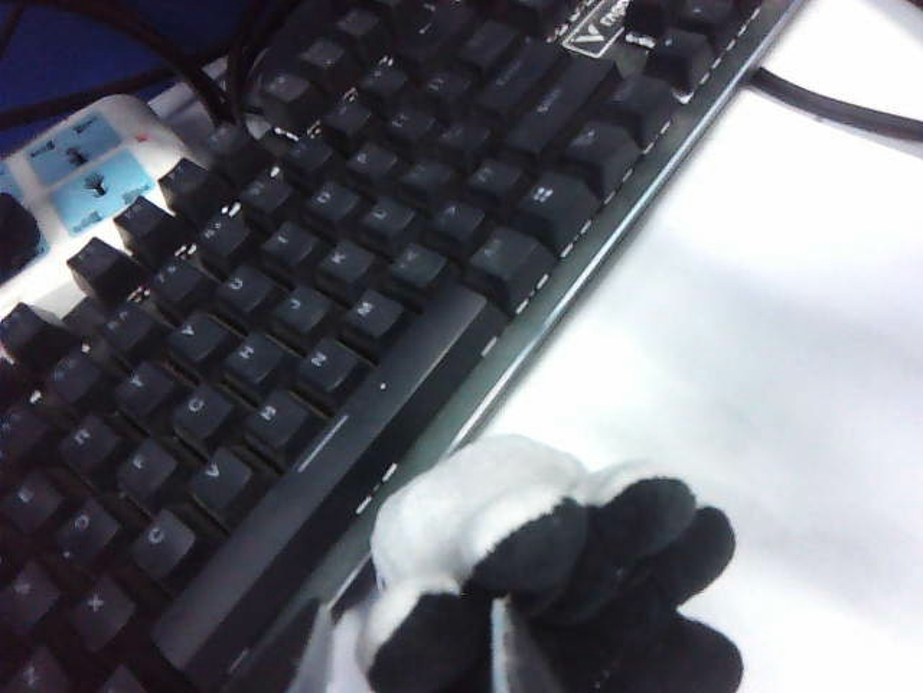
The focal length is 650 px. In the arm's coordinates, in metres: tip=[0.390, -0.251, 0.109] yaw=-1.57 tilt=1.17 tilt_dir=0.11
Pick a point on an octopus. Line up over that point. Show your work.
Octopus: at (548, 579)
Where the gripper would land: (441, 639)
Offset right in the image: about 0.018 m
Offset up in the image: about 0.010 m
Image right, in the arm's axes = (cos(yaw), sin(yaw)) = (cos(-1.57), sin(-1.57)) = (0.001, -1.000)
Image up, in the arm's axes = (-sin(yaw), cos(yaw)) = (1.000, 0.001)
Move = offset right * image right + offset up * image up = 0.018 * (0.001, -1.000) + 0.010 * (1.000, 0.001) = (0.010, -0.018) m
Goal = tip + move = (0.390, -0.251) + (0.010, -0.018) = (0.400, -0.269) m
Distance to move = sqrt(0.010^2 + (-0.018)^2) = 0.021 m
Lined up to begin with (within 0.02 m)? 0.021 >= 0.02, so no
